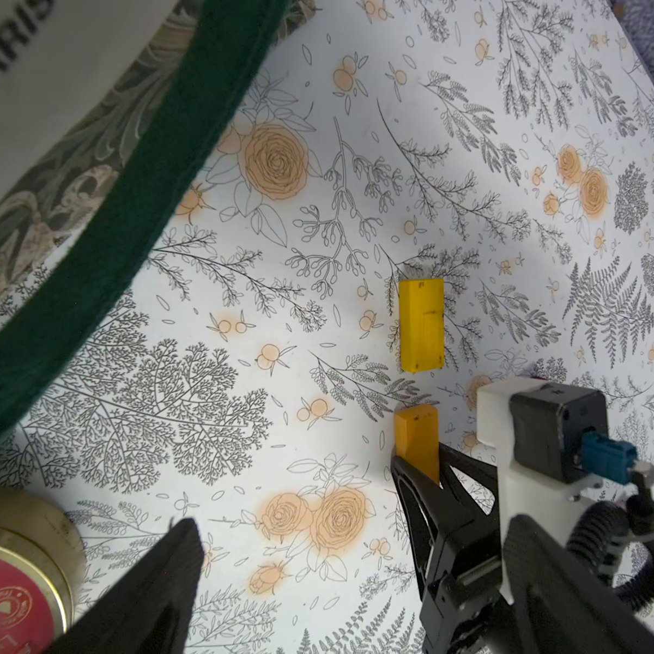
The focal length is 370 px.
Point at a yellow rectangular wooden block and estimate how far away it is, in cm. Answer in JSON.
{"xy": [422, 294], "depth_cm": 24.8}
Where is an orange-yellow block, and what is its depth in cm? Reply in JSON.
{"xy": [415, 421], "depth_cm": 25.3}
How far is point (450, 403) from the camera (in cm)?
28.6
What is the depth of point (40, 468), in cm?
17.8
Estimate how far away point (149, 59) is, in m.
0.111
